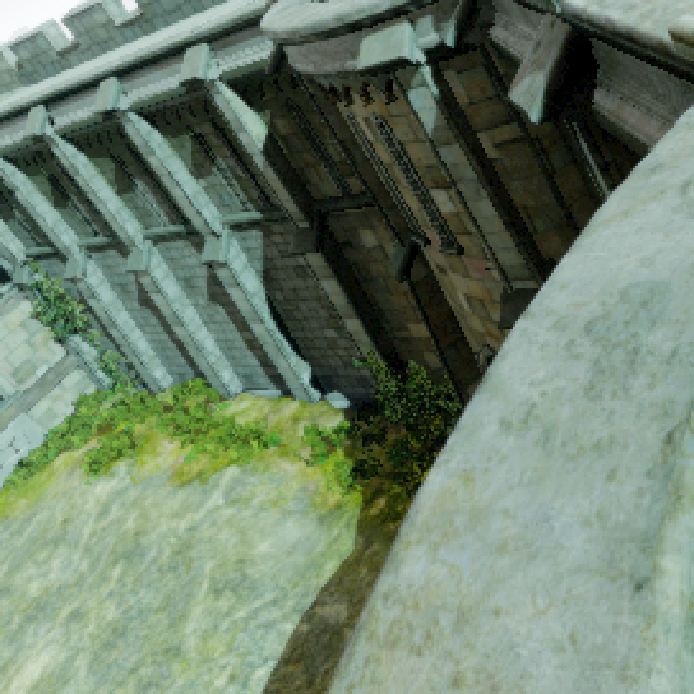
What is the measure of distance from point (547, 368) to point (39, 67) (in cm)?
2965

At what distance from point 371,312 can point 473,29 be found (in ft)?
37.1

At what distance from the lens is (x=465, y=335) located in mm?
15916

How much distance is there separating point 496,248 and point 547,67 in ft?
18.8

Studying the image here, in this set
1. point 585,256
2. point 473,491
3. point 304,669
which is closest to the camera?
point 473,491

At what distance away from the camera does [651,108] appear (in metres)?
5.11

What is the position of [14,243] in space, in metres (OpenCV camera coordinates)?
(-10.68, -3.76, 29.67)

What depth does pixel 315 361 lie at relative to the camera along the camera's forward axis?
23.2m

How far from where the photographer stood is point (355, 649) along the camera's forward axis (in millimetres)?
2164

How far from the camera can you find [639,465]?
6.64ft

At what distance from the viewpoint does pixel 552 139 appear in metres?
10.0

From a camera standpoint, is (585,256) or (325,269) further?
(325,269)

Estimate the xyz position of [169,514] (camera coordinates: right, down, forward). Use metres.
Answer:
(-4.14, 3.84, 23.21)

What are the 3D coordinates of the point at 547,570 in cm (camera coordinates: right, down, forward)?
(47, 50, 198)

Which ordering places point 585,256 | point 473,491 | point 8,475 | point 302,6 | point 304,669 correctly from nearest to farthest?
point 473,491 < point 585,256 < point 302,6 < point 304,669 < point 8,475

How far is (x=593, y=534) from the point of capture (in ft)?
6.46

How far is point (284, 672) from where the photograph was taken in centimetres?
1729

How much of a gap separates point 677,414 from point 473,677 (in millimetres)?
769

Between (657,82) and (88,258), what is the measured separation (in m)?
24.5

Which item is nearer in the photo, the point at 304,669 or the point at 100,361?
the point at 304,669

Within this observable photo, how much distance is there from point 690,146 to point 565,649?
2024 millimetres

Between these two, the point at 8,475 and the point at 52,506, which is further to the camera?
the point at 8,475

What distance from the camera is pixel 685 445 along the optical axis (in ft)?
6.51
